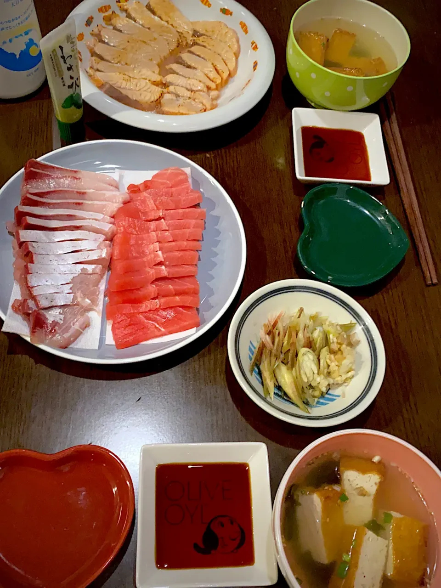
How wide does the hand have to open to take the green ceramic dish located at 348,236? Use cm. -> I'd estimate 11.0 cm.
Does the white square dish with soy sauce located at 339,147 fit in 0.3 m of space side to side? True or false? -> true
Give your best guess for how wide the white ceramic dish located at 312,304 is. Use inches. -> About 5.7 in across.
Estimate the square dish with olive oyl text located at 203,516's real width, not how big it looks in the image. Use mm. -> Something like 83 mm.
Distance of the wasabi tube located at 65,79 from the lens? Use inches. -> Close to 24.8 in.
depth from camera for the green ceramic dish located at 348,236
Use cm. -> It's about 67.1 cm away.
